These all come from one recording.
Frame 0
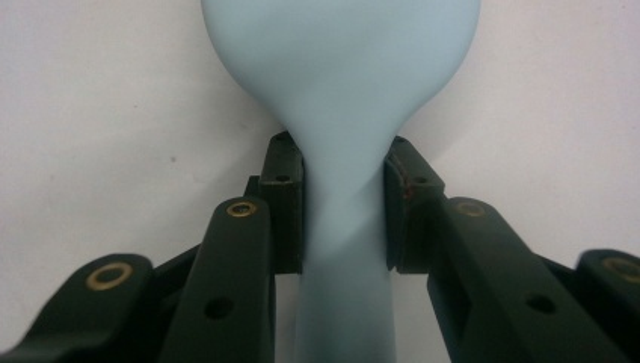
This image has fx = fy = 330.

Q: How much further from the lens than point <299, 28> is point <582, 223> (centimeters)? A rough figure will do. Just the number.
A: 4
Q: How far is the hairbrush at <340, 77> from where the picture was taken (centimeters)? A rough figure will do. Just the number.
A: 8
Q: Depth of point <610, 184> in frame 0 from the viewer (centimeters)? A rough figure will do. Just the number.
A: 11
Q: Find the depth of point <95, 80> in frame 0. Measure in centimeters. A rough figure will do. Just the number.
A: 11
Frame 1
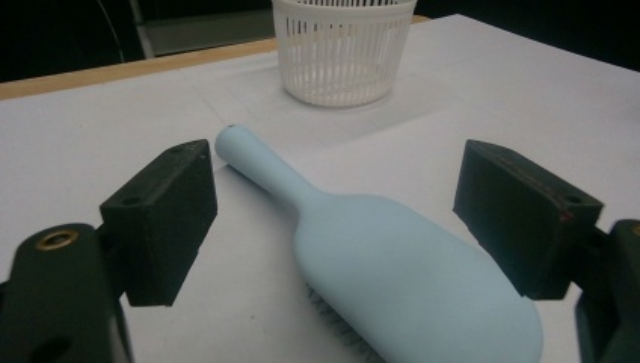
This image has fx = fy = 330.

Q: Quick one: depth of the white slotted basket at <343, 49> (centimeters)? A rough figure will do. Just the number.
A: 28
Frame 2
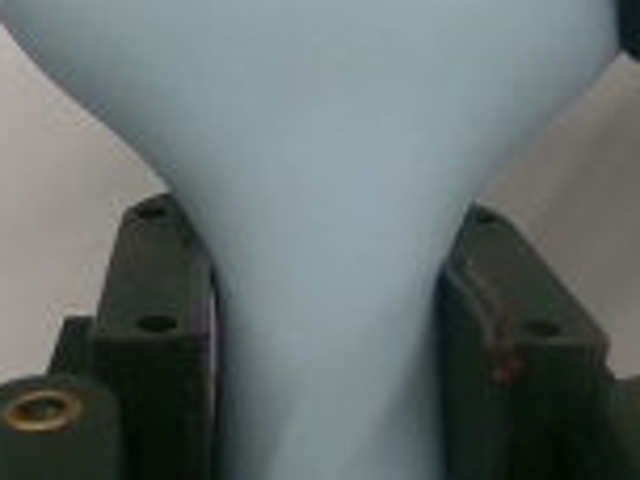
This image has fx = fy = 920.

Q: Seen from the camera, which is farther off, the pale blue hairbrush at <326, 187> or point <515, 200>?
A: point <515, 200>
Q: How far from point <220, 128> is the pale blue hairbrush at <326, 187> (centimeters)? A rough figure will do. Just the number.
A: 1
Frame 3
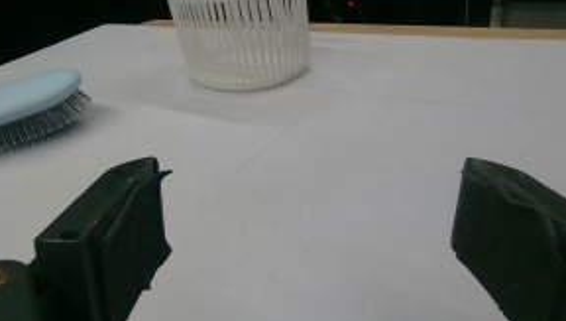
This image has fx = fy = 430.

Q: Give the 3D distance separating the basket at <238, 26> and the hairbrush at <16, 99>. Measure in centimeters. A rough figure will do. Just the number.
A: 19
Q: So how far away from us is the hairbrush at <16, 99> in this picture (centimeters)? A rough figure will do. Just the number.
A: 35
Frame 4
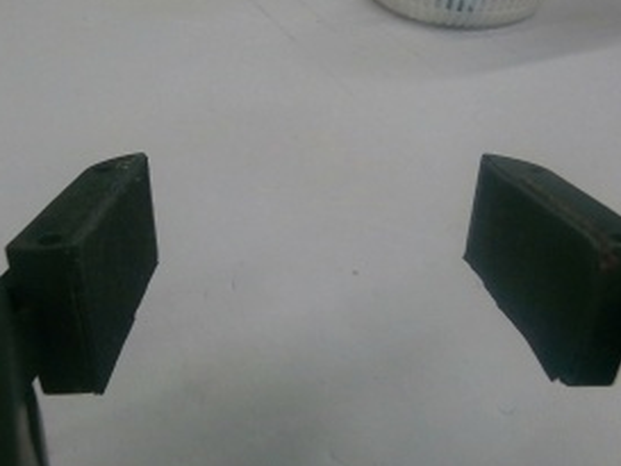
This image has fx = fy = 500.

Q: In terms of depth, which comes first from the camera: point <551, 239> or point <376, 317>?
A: point <551, 239>
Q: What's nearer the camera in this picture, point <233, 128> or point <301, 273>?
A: point <301, 273>
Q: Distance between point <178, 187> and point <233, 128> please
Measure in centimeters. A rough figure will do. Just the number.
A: 5
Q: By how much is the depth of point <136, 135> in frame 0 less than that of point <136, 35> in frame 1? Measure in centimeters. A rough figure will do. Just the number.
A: 127
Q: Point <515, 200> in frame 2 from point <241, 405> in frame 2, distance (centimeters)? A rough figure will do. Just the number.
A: 13
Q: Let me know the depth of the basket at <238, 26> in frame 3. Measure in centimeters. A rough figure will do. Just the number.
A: 35
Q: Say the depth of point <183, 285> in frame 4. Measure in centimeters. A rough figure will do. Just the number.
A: 16
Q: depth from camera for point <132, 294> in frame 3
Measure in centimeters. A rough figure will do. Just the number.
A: 8
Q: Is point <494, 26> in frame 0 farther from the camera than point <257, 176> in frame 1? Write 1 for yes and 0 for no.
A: 0
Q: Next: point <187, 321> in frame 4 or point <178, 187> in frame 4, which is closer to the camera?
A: point <187, 321> in frame 4
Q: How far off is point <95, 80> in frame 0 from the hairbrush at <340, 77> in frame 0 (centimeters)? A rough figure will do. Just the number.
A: 9
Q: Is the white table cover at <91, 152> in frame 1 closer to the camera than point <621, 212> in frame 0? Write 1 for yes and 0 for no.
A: 0
